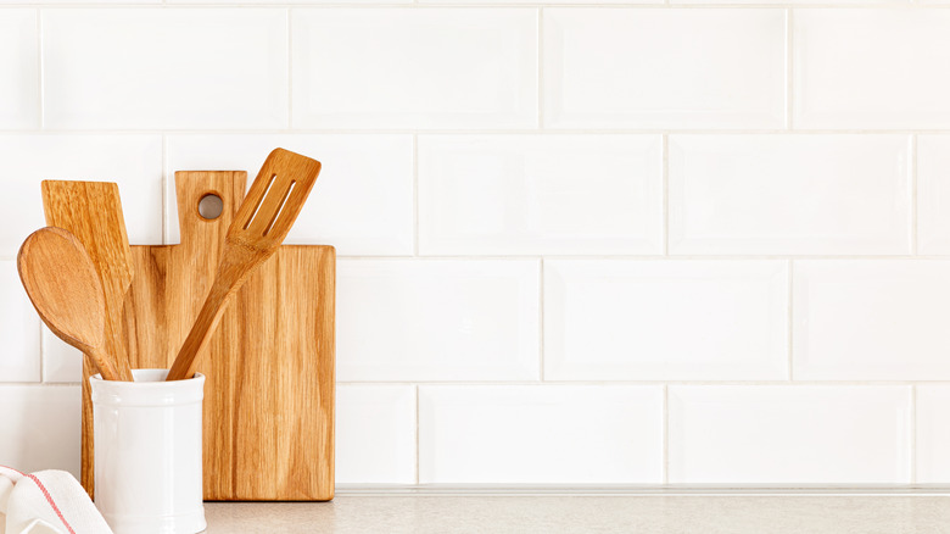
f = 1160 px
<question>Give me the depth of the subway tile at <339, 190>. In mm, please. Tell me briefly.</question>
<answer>Roughly 987 millimeters from the viewpoint.</answer>
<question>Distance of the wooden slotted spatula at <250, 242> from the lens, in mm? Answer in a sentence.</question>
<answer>The wooden slotted spatula at <250, 242> sits about 882 millimeters away.</answer>
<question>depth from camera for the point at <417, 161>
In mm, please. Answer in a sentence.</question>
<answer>It's about 989 millimeters away.</answer>
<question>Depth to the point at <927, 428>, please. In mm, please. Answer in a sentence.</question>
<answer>That's 990 millimeters.</answer>
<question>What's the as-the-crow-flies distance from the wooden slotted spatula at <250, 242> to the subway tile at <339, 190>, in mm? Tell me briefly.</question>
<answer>Just about 127 millimeters.</answer>
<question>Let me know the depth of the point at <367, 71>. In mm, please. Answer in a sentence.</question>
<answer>The camera is 988 millimeters from the point at <367, 71>.</answer>
